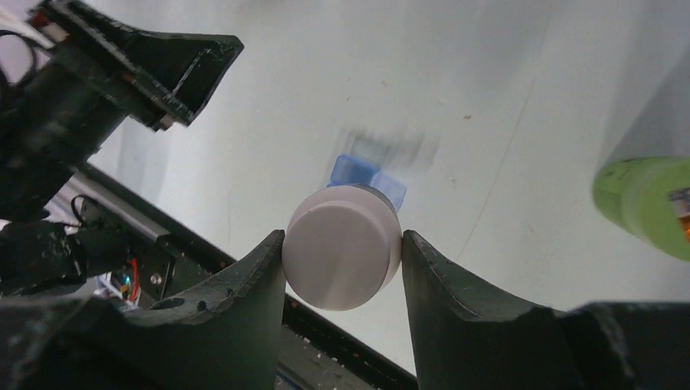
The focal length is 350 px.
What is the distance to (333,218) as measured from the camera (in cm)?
12.4

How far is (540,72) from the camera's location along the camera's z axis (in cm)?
26.6

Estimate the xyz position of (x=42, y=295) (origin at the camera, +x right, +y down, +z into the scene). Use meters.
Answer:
(-0.326, 0.106, 0.370)

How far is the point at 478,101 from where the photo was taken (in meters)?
0.287

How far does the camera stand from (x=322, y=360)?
14.74 inches

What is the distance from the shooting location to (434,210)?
31.1 cm

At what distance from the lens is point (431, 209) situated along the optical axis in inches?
12.29

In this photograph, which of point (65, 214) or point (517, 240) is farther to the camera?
point (65, 214)

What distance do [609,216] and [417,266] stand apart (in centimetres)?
20.4

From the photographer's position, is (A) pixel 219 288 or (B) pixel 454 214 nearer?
(A) pixel 219 288

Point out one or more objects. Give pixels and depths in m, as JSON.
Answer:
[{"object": "green bottle", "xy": [647, 203], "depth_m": 0.164}, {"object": "white-capped bottle", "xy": [342, 258], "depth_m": 0.126}, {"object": "pill box", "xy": [368, 173], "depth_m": 0.313}]

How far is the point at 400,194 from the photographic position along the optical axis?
320 mm

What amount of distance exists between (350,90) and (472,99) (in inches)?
4.42

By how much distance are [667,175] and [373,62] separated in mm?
234

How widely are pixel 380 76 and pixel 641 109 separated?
0.198 meters

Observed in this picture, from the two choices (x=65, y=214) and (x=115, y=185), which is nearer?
(x=115, y=185)

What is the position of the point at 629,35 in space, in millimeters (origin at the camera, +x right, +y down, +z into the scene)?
(197, -113, 242)

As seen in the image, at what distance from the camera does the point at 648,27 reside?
23.7 centimetres
